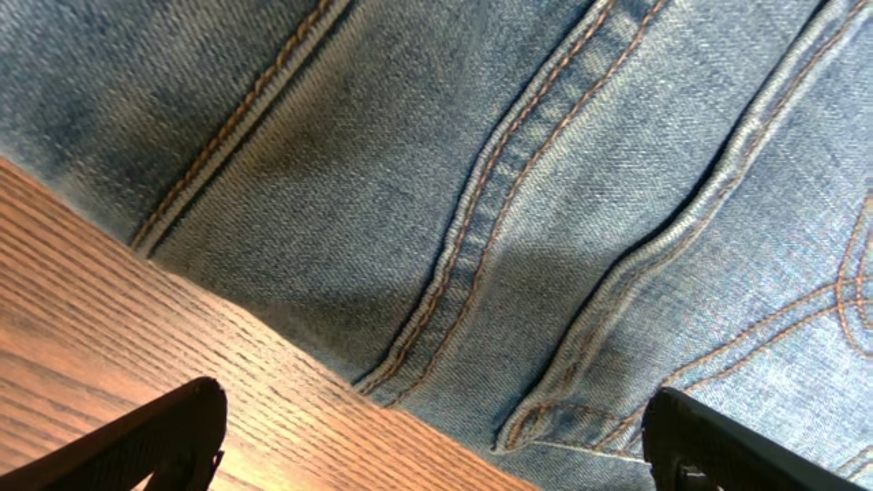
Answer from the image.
If the pocket at (723, 318) were nudged slightly to the right from the camera's view, would the pocket at (723, 318) and the denim at (523, 197) end up further apart or closer together?

Further apart.

Is pulling the pocket at (723, 318) to the left in the photo a way to move it away from the denim at (523, 197)?

No.

